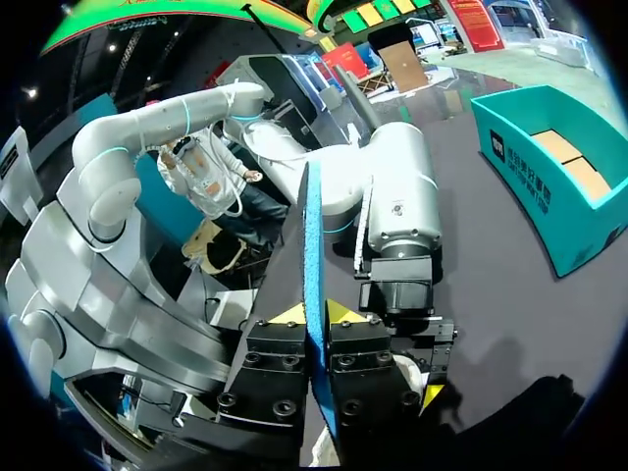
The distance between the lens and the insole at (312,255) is 94 millimeters.
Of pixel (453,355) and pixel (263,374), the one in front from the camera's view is pixel (263,374).
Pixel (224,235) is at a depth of 2005 millimeters.
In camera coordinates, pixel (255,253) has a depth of 1896 millimeters.
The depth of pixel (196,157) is 1072 millimeters.
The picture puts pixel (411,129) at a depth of 265 millimeters.
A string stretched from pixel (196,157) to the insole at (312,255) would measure 1302 millimeters.
